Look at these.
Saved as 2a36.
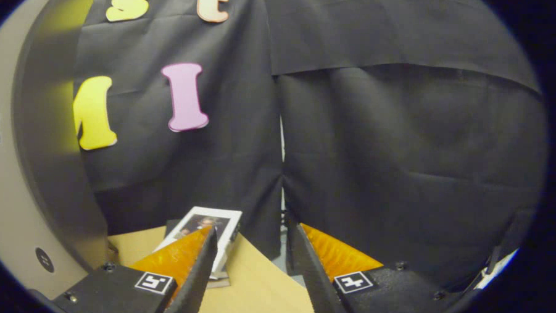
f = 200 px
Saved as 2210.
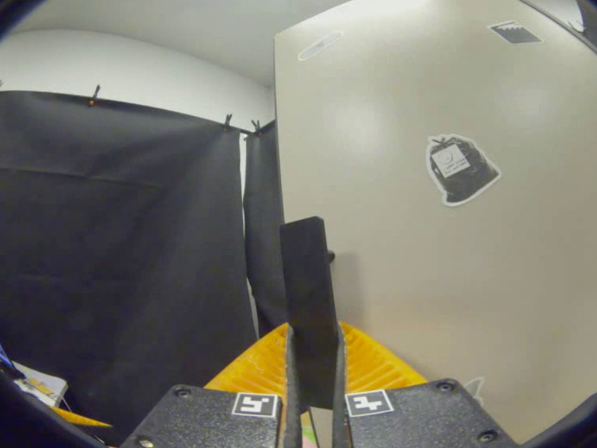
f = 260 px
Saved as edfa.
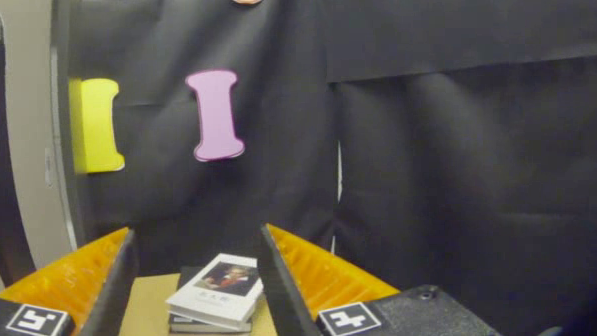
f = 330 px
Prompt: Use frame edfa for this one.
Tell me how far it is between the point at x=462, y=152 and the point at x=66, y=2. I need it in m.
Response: 0.929 meters

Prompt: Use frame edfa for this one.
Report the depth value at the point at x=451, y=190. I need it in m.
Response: 0.858 meters

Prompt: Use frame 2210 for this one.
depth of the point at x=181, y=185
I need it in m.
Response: 1.078 meters

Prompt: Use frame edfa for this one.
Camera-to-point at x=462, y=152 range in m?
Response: 0.816 meters

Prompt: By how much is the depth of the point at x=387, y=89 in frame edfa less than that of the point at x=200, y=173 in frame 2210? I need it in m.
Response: 0.205 meters

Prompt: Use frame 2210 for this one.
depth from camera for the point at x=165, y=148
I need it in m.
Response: 1.002 meters

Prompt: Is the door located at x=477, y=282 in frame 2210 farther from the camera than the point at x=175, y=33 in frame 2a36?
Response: Nope

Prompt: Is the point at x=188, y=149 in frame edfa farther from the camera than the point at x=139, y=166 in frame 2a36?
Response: Yep

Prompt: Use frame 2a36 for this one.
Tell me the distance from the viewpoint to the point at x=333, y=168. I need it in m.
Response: 0.819 meters

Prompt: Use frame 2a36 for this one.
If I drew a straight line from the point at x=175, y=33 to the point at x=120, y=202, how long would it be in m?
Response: 0.751 meters

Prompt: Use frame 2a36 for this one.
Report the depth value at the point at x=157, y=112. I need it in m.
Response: 0.549 meters

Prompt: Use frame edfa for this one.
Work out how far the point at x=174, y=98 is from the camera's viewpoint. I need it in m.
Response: 0.789 meters

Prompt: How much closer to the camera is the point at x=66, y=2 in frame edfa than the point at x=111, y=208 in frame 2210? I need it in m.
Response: 0.657 meters

